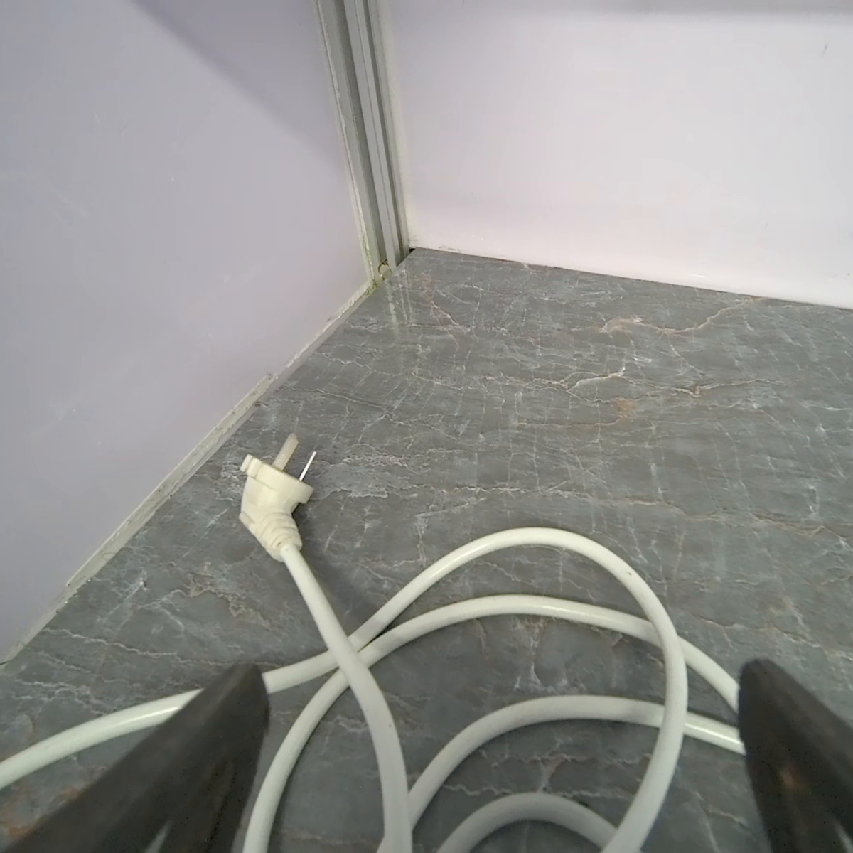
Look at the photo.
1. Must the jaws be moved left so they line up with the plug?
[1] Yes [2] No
1
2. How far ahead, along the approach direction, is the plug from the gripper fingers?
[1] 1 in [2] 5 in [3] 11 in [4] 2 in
2
